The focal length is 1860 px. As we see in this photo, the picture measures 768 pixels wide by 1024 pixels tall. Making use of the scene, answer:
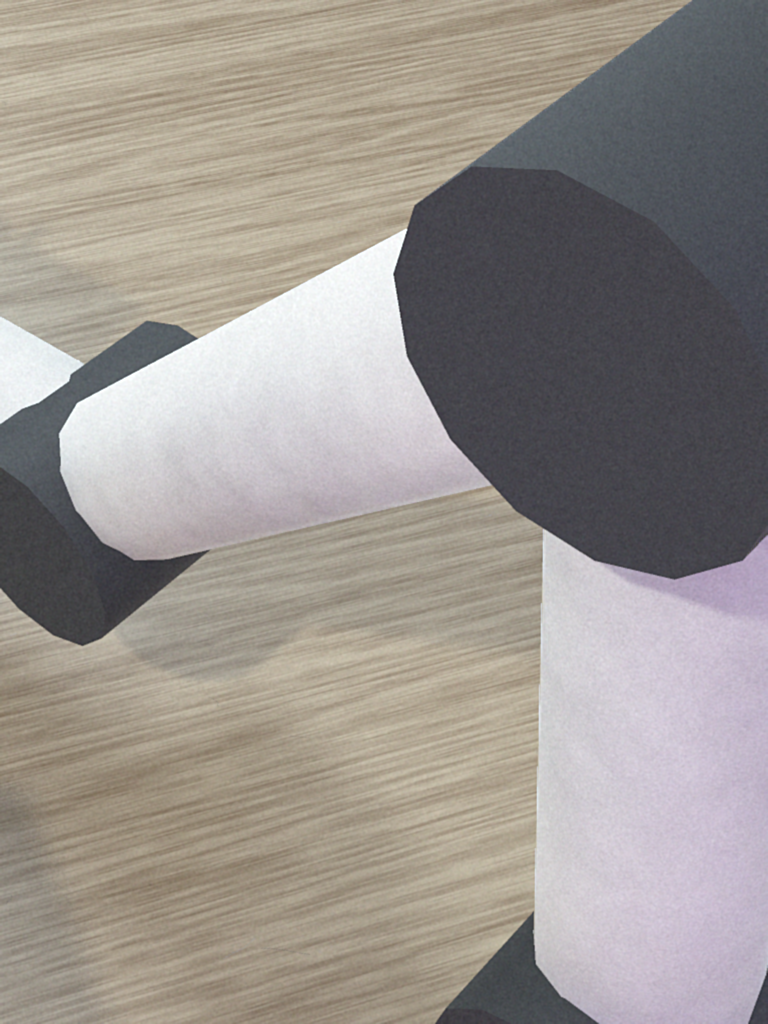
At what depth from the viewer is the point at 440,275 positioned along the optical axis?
29.3 centimetres

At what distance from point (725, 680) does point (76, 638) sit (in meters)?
0.303

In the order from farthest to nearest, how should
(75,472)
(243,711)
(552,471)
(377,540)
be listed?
(377,540) → (243,711) → (75,472) → (552,471)

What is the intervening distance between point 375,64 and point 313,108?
48 millimetres

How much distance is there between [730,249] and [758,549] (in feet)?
0.243

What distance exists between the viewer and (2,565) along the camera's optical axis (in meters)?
0.603

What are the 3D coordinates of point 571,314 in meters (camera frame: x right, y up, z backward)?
(0.028, 0.029, -0.277)

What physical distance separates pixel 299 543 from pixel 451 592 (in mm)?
63

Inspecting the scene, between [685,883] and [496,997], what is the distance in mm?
79

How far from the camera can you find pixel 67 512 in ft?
1.822

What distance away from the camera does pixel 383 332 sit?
0.357 m

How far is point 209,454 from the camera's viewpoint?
1.480ft

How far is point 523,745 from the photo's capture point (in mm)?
658

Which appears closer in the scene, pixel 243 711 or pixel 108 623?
pixel 108 623

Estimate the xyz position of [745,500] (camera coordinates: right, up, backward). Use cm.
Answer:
(5.4, 0.2, -27.5)

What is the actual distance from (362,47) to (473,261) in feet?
2.247

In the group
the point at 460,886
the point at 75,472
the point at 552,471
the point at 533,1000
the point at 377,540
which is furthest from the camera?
the point at 377,540

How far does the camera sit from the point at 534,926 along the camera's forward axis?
45.6 centimetres

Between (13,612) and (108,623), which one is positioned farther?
(13,612)

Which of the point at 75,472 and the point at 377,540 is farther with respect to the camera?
the point at 377,540

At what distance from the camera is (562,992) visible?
0.437 meters

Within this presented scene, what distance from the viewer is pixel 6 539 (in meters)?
0.588

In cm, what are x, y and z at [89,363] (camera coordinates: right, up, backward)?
(-9.5, 4.8, -59.8)
